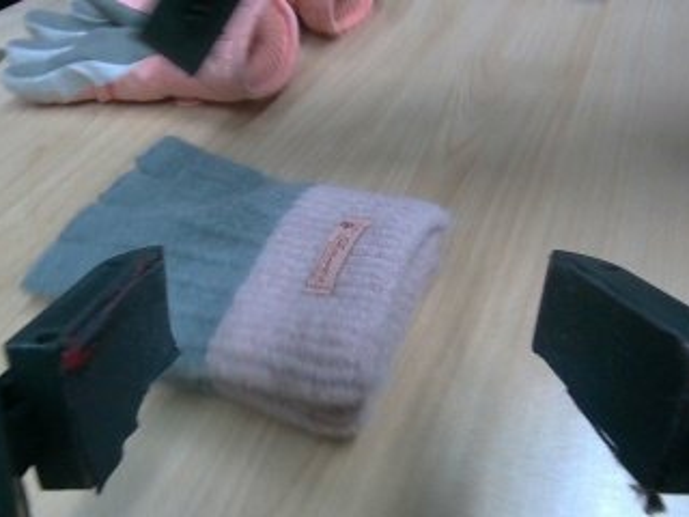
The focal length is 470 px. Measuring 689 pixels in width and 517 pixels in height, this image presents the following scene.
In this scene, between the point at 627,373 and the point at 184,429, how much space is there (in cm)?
12.3

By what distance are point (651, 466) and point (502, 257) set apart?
11.7 cm

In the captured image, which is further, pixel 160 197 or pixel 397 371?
pixel 160 197

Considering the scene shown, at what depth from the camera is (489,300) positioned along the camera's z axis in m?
0.172

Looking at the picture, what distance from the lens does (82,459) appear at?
0.065 m

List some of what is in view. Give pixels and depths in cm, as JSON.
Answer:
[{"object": "knit glove", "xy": [285, 274], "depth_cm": 15.3}]

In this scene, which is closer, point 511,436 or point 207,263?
point 511,436

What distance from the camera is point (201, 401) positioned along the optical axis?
151 mm

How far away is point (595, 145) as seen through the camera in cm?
22.9

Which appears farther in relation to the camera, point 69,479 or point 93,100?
point 93,100

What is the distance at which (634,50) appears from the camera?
28.7 cm

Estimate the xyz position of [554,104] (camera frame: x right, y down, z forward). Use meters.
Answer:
(0.110, -0.081, 0.254)

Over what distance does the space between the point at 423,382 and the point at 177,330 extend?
82mm

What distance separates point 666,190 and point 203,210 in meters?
0.195

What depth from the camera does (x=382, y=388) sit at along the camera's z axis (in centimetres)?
15.1

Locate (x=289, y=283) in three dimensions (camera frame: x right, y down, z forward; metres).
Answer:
(-0.018, 0.008, 0.150)

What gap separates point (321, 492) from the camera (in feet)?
0.430

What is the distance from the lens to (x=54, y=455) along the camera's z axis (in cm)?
6.5
